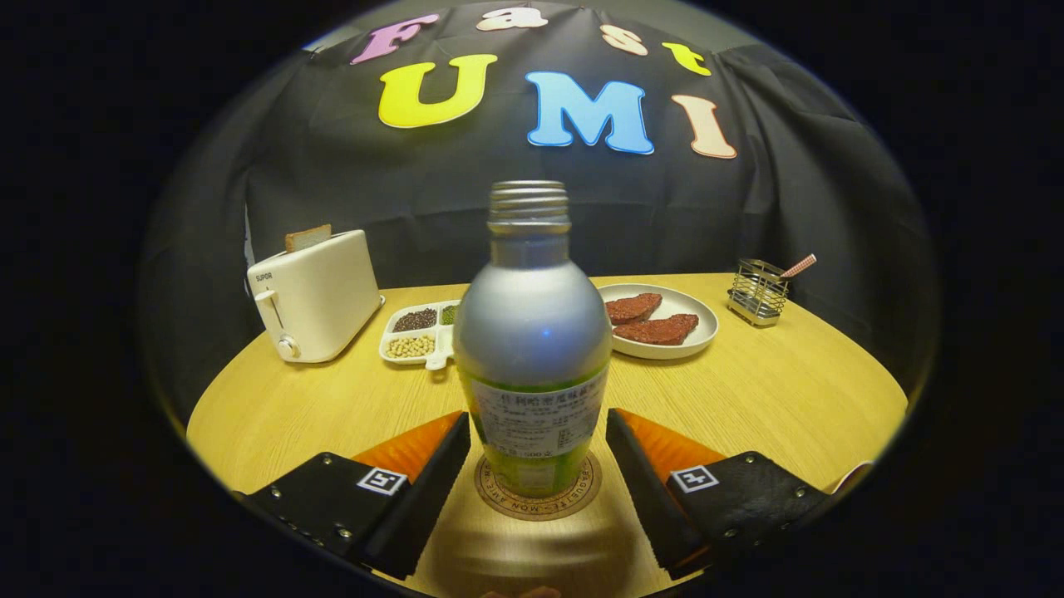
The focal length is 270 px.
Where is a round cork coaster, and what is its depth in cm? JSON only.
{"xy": [540, 506], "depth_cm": 12.5}
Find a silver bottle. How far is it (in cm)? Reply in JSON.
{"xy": [532, 333], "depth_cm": 7.6}
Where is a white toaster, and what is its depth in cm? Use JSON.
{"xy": [315, 295], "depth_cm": 24.1}
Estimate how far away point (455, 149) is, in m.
0.474
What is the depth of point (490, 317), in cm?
7.9
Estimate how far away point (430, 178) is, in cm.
49.0
